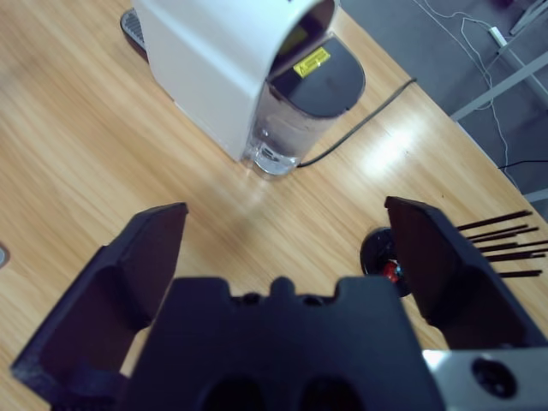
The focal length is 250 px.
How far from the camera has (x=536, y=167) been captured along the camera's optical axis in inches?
72.88

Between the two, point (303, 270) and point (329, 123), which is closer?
point (329, 123)

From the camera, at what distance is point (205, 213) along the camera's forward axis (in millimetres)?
343

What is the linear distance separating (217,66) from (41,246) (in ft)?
0.91

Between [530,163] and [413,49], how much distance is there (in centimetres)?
120.7

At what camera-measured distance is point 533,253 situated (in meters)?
0.24

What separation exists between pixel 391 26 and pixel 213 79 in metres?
2.08

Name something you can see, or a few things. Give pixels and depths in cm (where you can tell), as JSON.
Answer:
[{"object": "power cable", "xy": [362, 123]}, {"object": "machine", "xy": [215, 68], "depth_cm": 24.8}]

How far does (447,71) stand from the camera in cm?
180.5

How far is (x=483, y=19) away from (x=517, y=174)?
1.53 meters

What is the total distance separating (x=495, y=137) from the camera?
1.79 metres

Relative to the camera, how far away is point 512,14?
240.3cm

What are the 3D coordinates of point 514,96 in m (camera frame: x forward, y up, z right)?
(2.011, 0.990, 1.897)

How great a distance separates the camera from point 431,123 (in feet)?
1.70

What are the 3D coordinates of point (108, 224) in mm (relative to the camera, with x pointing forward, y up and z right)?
(306, -9, -209)

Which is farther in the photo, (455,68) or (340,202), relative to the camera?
(455,68)

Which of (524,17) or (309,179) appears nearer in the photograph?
(309,179)

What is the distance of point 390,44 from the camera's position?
5.554 ft
